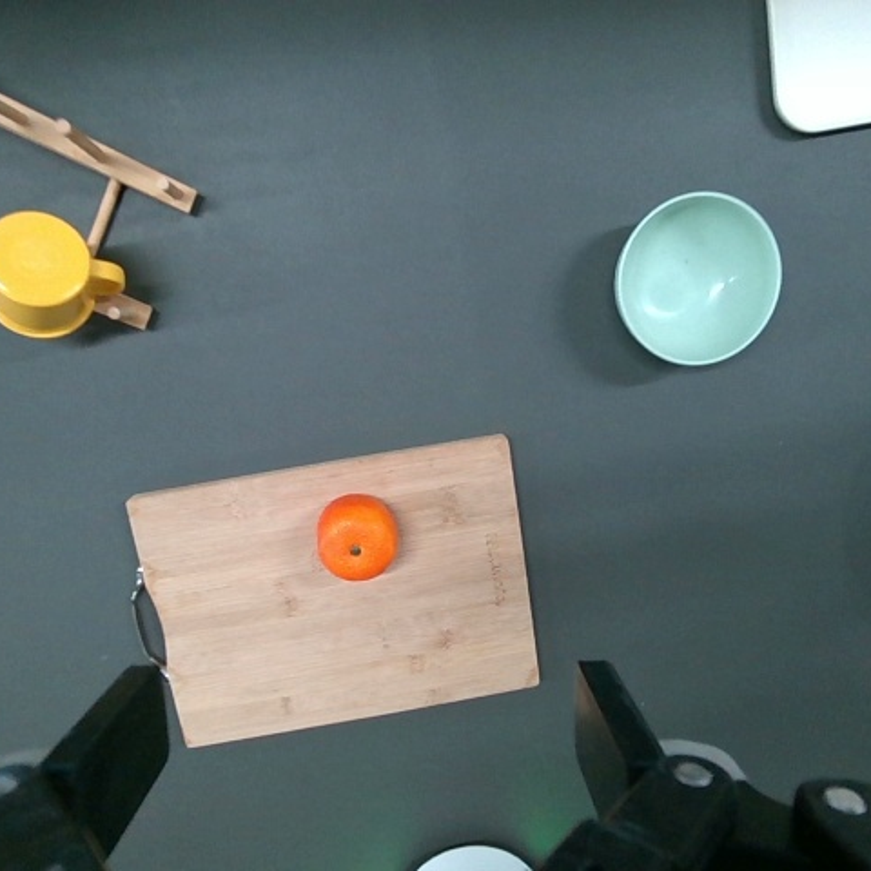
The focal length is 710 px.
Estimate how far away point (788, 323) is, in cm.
62.9
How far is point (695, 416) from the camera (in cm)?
63.7
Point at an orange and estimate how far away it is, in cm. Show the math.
Location: (358, 534)
Endpoints: (358, 494), (358, 579)
Apparent size = 579 - 494 = 85 px
Real size ≈ 7.1 cm
Distance = focal length · real size / apparent size = 710 · 7.1 / 85 = 59.3 cm
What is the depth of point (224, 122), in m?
0.568
